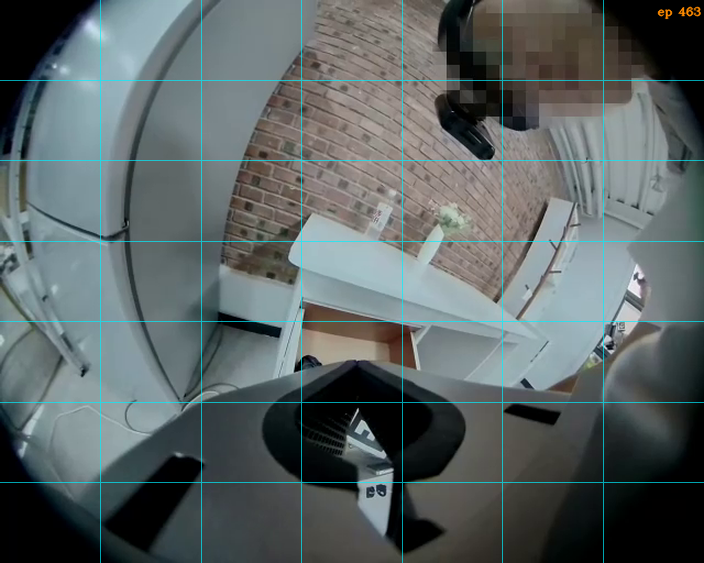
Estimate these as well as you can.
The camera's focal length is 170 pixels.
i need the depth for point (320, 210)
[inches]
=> Approximately 28 inches.
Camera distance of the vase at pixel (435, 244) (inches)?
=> The depth is 29 inches.
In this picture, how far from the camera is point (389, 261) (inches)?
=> Its depth is about 18 inches.
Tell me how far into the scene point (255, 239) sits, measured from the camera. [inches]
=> About 27 inches.
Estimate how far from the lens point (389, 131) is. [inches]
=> Point (389, 131) sits about 23 inches away.
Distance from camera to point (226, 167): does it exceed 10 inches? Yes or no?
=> Yes
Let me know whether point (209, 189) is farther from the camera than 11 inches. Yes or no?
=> Yes
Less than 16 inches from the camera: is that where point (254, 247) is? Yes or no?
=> No
